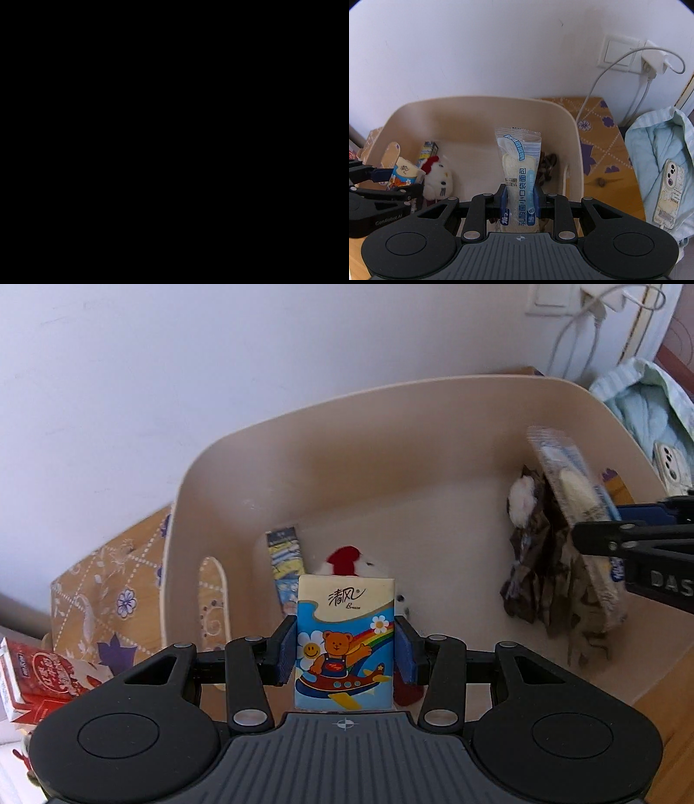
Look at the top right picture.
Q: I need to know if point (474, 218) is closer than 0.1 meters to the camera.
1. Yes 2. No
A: 1. Yes
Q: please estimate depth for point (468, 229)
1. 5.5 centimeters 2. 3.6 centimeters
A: 1. 5.5 centimeters
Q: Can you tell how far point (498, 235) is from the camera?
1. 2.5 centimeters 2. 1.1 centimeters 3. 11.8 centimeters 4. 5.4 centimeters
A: 4. 5.4 centimeters
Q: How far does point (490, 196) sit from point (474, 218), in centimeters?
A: 3.0 centimeters.
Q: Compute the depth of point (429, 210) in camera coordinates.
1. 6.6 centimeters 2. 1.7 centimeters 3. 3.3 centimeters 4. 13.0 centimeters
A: 1. 6.6 centimeters
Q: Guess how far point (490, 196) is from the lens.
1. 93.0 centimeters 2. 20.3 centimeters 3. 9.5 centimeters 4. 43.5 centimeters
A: 3. 9.5 centimeters
